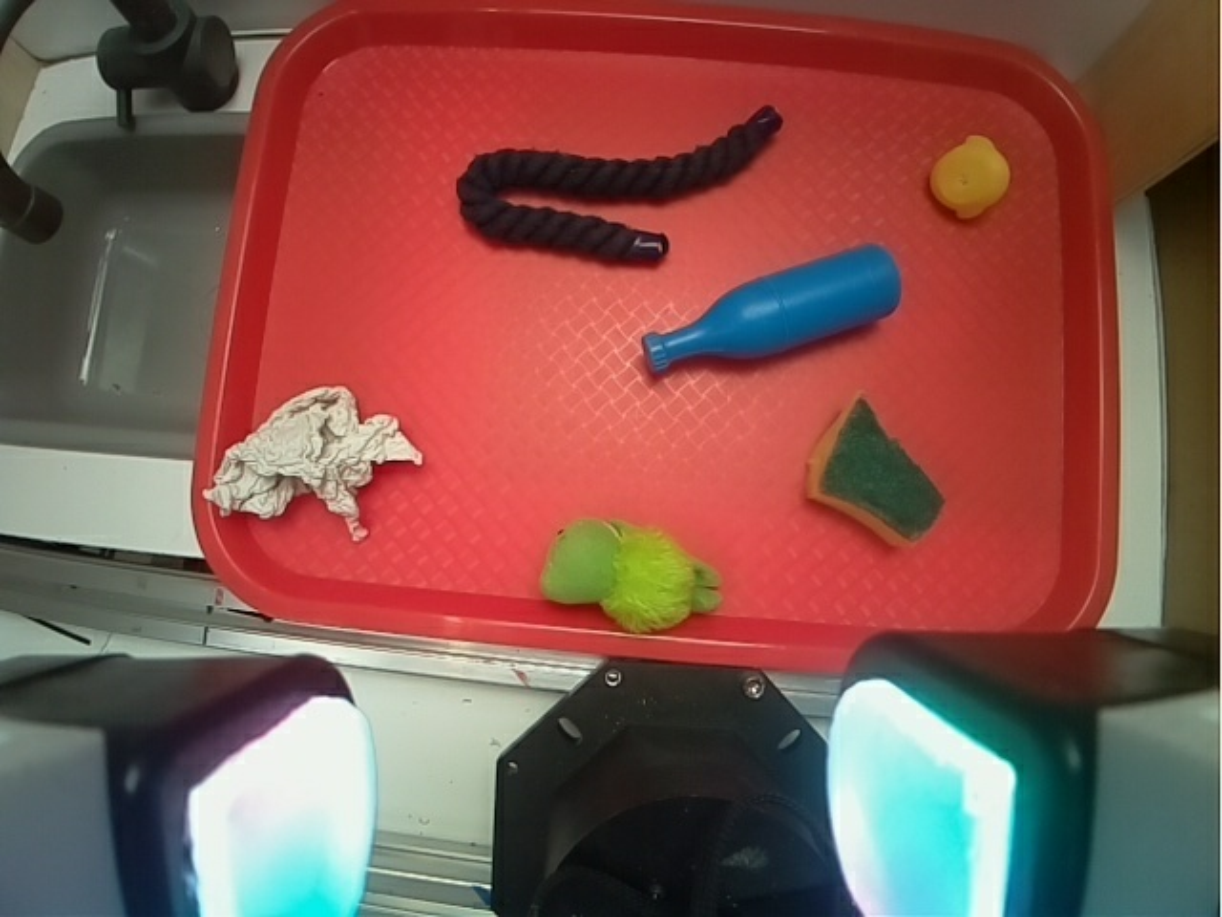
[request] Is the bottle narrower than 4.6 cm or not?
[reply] Yes.
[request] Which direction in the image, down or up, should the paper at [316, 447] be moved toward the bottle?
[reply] Up.
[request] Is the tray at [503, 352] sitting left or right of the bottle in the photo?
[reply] Left.
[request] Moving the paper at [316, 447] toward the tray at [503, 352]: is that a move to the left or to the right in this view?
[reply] Right.
